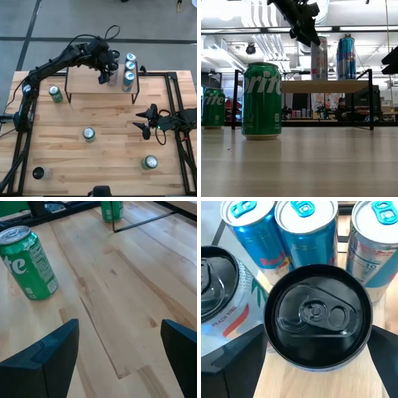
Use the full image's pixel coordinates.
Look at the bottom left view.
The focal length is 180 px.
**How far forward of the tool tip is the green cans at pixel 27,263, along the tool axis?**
17.8 centimetres

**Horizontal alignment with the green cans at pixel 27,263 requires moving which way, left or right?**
left

